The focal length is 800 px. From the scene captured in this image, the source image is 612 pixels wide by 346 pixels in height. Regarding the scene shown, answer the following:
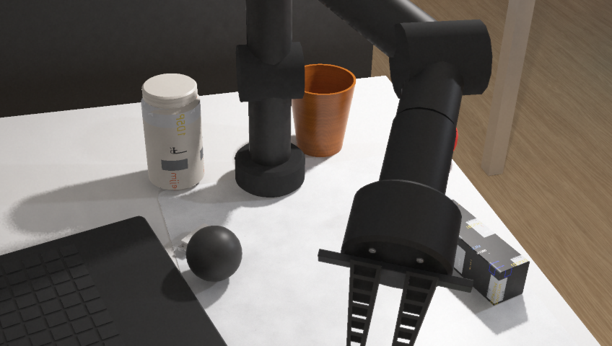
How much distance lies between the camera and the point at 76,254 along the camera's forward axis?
0.830 m

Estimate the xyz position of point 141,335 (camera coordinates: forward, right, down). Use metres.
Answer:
(0.735, -0.151, 0.149)

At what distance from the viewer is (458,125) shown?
9.287 ft

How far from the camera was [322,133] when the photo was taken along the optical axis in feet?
3.266

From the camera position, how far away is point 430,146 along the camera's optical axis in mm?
604

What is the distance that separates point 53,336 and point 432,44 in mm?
427

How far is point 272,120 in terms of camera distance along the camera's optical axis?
0.901 metres

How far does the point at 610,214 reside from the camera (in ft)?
7.888

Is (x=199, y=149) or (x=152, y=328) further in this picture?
(x=199, y=149)

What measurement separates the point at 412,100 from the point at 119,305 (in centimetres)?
34.8

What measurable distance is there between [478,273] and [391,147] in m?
0.247

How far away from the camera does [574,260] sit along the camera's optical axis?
7.280ft

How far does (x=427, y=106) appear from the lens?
0.624 m

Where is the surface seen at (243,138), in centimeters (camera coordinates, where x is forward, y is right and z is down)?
(105.5, -8.2, -4.5)

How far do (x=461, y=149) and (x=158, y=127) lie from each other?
192.7 cm

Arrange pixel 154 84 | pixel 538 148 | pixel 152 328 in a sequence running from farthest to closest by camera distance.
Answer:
1. pixel 538 148
2. pixel 154 84
3. pixel 152 328

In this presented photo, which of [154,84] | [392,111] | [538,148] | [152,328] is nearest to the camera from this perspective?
[152,328]

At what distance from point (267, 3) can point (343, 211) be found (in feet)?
0.830

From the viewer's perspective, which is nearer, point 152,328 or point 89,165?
point 152,328

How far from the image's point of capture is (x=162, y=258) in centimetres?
82.7

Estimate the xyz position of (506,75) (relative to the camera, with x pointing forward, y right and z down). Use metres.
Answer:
(2.362, 0.591, -0.288)

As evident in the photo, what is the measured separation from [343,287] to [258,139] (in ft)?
0.687
